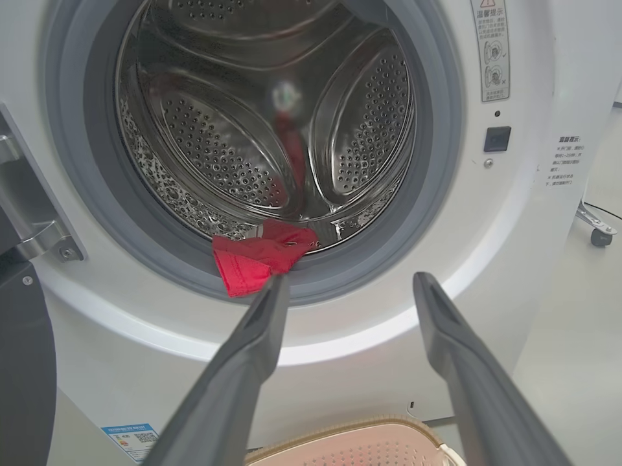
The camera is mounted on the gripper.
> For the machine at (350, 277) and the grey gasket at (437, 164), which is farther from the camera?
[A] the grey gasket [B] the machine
B
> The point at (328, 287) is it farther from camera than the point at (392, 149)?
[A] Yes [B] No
B
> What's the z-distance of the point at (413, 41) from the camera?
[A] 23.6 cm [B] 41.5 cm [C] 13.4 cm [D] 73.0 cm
A
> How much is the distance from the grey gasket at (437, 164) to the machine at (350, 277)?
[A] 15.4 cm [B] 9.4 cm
A
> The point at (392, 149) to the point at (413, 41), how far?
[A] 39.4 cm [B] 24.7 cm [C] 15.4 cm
A
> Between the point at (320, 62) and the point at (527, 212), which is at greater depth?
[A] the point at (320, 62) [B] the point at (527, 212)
A
